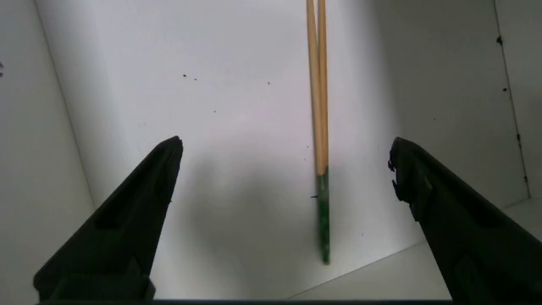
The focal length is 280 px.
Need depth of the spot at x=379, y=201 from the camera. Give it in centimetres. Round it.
It's about 24 cm away.
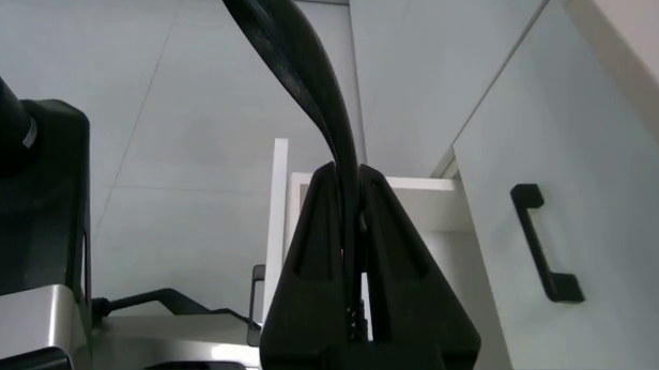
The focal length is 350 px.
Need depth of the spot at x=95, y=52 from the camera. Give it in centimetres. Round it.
It's about 131 cm away.
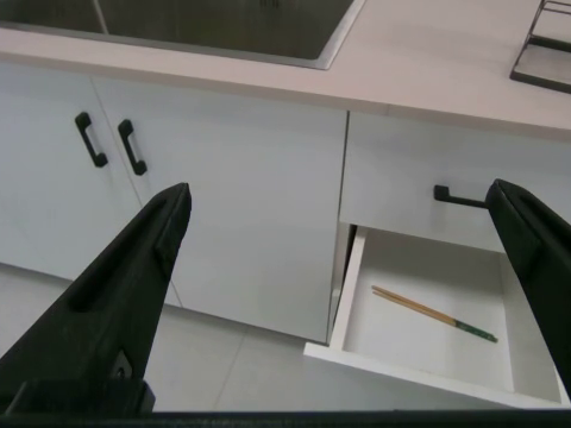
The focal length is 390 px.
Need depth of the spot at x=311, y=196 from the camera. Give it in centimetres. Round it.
It's about 64 cm away.
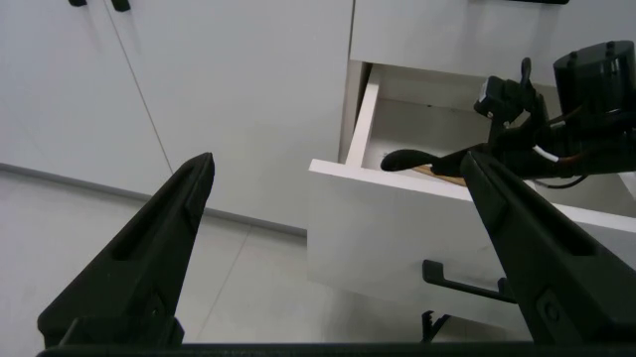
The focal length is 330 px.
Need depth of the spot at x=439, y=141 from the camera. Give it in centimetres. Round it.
It's about 62 cm away.
